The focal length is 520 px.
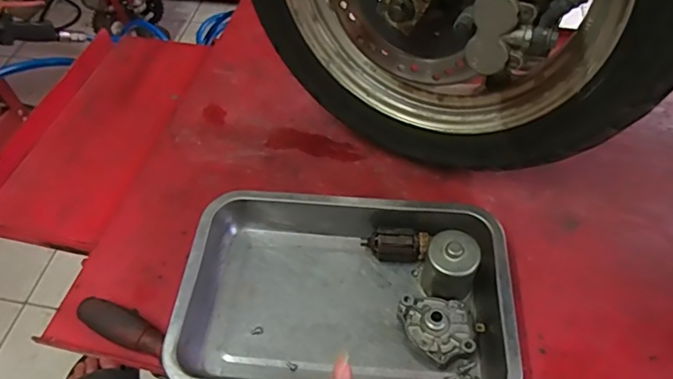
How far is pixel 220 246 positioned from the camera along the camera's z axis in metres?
0.557

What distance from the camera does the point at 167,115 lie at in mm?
704

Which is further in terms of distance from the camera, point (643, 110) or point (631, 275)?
point (631, 275)

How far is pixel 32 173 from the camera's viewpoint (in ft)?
2.199

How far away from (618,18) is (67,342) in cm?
57.9

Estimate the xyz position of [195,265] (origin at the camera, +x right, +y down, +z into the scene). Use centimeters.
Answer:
(-13.9, 7.5, 51.0)

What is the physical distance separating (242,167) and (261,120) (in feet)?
0.267

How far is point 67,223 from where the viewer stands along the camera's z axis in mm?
618

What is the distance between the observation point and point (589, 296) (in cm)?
53.2

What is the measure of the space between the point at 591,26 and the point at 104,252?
1.769 feet

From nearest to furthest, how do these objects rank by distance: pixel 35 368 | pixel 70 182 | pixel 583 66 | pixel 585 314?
pixel 583 66
pixel 585 314
pixel 70 182
pixel 35 368

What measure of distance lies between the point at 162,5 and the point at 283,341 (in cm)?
111.0

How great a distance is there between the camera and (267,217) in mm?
580

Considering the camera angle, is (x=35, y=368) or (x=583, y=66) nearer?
(x=583, y=66)

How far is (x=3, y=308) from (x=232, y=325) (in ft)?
2.118

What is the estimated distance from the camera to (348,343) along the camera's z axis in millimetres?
506

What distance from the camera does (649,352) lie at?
494 mm

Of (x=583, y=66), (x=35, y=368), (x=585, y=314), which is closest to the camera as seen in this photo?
(x=583, y=66)

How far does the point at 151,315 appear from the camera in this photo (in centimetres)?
53.8

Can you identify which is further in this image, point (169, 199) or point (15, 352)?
point (15, 352)

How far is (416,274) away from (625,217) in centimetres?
24.9

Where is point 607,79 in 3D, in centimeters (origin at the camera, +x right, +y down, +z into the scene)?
(22.9, -9.3, 43.8)

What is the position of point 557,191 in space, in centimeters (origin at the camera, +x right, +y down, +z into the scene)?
(25.7, 0.2, 60.4)
